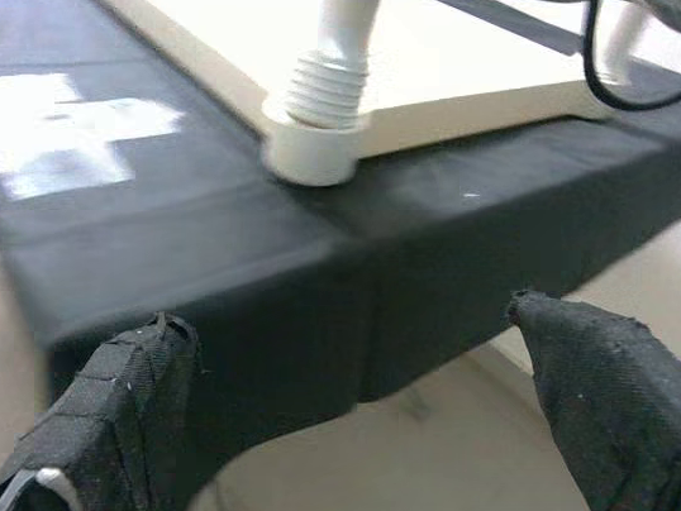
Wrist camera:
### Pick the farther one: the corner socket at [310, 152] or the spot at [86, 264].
The corner socket at [310, 152] is more distant.

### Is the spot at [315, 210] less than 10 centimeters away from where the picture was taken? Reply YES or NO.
NO

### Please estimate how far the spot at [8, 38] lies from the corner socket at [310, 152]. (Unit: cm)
It comes to 25.1 centimeters.

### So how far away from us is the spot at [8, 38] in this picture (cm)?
35.3 centimeters, roughly.

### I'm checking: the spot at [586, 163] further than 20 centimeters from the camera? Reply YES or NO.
YES

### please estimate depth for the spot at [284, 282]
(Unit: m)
I'd estimate 0.216 meters.

